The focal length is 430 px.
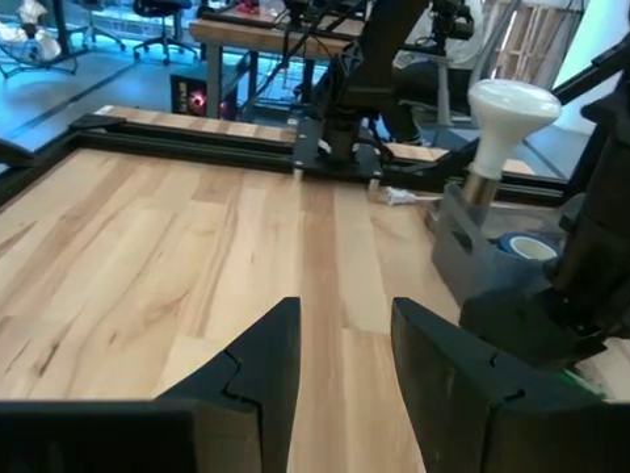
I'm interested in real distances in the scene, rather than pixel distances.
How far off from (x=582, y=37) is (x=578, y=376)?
4410 mm

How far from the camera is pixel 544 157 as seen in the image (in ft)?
10.576

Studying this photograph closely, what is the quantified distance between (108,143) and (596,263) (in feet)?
1.921

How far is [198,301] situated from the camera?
1.196 feet

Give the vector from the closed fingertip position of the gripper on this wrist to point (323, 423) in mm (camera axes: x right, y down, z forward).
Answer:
(-3, 105, 173)

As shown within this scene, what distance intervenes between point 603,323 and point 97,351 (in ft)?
1.118

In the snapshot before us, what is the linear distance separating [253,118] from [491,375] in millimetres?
2790

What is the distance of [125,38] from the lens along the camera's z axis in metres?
4.019

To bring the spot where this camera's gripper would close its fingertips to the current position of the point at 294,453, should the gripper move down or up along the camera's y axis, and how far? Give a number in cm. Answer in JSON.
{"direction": "down", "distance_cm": 11.5}

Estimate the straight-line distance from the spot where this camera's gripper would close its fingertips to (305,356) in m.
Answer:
0.233

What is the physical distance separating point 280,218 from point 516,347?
305mm

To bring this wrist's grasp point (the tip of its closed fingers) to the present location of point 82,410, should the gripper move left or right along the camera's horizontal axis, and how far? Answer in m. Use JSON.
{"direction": "left", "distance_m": 0.028}

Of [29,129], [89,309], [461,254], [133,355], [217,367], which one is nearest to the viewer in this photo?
[217,367]

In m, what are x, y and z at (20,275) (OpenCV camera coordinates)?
(-0.254, 0.033, 0.360)

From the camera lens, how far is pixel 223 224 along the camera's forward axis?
472mm

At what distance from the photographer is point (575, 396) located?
61 millimetres

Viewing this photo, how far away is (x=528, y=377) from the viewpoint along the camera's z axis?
65mm

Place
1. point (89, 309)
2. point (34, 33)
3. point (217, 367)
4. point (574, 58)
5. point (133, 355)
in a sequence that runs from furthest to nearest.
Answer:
point (574, 58)
point (34, 33)
point (89, 309)
point (133, 355)
point (217, 367)

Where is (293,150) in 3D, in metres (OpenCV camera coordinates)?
(-0.032, -0.124, 0.615)

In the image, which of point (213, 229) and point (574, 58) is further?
point (574, 58)

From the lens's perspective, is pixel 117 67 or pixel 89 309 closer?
pixel 89 309

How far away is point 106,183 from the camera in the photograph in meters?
0.513

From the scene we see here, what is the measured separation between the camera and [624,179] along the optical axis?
8.67 inches

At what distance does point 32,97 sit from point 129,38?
1327 millimetres

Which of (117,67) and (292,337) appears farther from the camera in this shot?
(117,67)

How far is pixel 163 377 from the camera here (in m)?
0.294

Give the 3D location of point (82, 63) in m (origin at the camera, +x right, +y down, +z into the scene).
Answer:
(-2.183, -1.617, 3.933)
